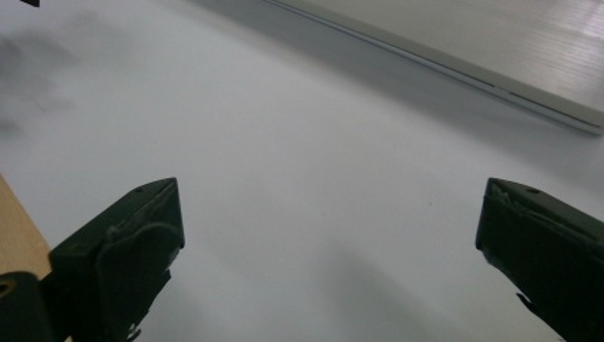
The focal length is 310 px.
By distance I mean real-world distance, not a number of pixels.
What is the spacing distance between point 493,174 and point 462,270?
0.061 m

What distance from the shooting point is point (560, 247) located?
65mm

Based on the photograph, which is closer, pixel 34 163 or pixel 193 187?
pixel 193 187

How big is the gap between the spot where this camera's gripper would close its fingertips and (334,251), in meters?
0.055

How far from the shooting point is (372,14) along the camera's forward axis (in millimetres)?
241

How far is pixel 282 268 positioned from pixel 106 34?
0.279 meters

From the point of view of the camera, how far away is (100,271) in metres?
0.058

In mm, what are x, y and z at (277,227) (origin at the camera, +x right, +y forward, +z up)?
(-13, 165, -30)

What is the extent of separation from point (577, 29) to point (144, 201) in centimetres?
28.6

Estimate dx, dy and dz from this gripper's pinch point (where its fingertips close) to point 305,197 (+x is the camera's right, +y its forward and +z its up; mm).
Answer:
(-7, 62, -8)

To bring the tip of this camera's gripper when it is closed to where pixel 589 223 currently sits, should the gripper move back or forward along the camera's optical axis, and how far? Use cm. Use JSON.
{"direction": "back", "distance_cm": 4.7}

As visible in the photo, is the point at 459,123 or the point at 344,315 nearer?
the point at 344,315

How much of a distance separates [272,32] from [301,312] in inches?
8.81

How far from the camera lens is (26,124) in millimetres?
227

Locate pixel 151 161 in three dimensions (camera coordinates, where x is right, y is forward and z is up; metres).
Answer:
(-0.097, 0.199, 0.006)

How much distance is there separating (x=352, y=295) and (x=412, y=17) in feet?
0.673

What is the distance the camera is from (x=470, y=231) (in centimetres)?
15.5

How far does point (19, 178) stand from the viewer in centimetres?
19.9

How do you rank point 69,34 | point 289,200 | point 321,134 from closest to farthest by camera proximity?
point 289,200
point 321,134
point 69,34

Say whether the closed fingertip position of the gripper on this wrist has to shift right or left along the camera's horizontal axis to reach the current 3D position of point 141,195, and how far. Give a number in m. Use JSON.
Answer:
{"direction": "left", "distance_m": 0.048}

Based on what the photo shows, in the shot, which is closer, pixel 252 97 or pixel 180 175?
pixel 180 175

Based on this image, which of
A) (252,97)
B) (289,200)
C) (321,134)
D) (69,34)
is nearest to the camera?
(289,200)

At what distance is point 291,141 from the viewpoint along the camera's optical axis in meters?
0.197

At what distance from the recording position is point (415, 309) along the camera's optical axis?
138mm

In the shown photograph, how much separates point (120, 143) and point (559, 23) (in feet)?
1.038

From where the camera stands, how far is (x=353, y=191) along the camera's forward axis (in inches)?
6.83

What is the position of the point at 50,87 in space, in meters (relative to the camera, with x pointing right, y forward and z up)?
(-0.203, 0.249, 0.067)
